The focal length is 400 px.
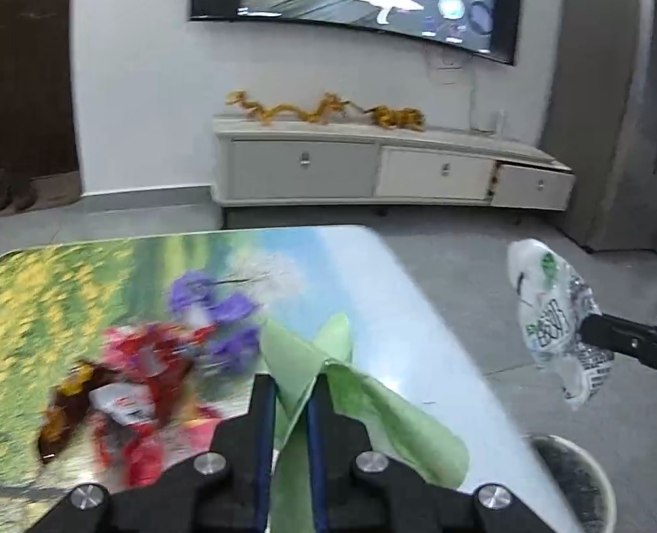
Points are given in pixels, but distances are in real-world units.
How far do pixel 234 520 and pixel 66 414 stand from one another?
10.51 inches

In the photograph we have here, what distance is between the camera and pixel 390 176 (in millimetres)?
1608

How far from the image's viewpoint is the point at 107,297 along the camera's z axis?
40.7 centimetres

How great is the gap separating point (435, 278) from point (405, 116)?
2.385 ft

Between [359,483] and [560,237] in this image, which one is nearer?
[359,483]

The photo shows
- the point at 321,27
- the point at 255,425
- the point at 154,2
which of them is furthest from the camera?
the point at 321,27

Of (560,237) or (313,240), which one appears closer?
(313,240)

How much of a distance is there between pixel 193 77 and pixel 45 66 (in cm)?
106.4

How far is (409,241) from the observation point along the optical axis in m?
1.64

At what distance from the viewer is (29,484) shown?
0.671 ft

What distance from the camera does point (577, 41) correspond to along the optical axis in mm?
1629

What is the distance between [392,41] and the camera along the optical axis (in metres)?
1.55

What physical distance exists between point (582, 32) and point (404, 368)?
2.26 meters

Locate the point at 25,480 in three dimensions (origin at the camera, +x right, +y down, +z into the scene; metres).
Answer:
(-0.227, 0.164, 0.206)

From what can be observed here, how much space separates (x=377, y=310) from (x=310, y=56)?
1.39 metres

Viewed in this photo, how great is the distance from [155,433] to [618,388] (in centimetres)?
132.5

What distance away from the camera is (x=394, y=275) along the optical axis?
0.51 metres

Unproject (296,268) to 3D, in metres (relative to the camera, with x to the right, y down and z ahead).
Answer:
(-0.039, 0.002, 0.501)

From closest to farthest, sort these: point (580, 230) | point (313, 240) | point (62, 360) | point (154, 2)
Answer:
point (62, 360) < point (313, 240) < point (154, 2) < point (580, 230)

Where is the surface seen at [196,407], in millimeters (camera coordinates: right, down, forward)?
(-108, 117, 305)

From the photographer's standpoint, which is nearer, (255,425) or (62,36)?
(255,425)

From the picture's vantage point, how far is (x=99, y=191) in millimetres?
1544

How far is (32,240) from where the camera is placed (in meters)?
1.32
